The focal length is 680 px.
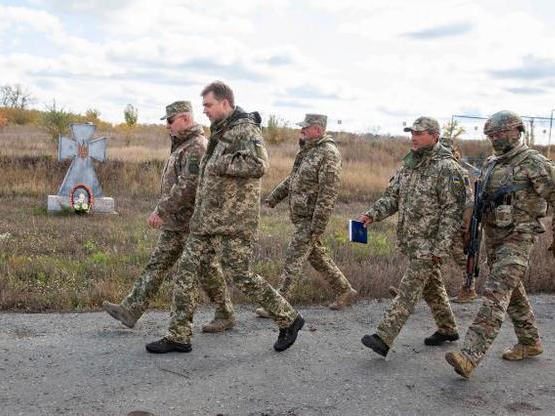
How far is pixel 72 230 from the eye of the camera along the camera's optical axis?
35.8 feet

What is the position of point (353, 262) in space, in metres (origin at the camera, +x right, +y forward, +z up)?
(0.99, 8.83, -0.71)

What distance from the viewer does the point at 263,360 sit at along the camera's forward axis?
5.26 m

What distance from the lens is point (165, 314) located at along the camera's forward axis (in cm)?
645

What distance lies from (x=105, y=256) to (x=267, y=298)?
394cm

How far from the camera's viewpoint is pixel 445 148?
557cm

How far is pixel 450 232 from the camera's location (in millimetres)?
5297

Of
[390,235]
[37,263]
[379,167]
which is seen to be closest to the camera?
[37,263]

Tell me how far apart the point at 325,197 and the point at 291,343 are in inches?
65.6

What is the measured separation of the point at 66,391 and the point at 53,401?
0.56 feet

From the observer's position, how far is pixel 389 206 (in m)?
5.90

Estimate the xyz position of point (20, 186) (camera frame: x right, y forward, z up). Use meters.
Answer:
(-5.99, 15.73, 0.50)

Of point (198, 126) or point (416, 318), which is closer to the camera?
point (198, 126)

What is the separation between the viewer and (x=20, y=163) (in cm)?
1730

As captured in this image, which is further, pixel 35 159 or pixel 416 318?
pixel 35 159

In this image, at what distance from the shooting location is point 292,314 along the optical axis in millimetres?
5534

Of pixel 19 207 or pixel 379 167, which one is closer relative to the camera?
pixel 19 207

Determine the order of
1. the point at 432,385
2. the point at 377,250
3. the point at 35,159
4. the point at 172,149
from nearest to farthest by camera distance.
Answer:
1. the point at 432,385
2. the point at 172,149
3. the point at 377,250
4. the point at 35,159

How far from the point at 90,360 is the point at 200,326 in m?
1.30

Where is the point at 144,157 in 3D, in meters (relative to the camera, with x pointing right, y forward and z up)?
(-3.79, 19.30, 1.44)

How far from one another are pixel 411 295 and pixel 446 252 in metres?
0.43

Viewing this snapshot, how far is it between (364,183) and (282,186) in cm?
1280

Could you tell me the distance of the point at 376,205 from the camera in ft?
19.6
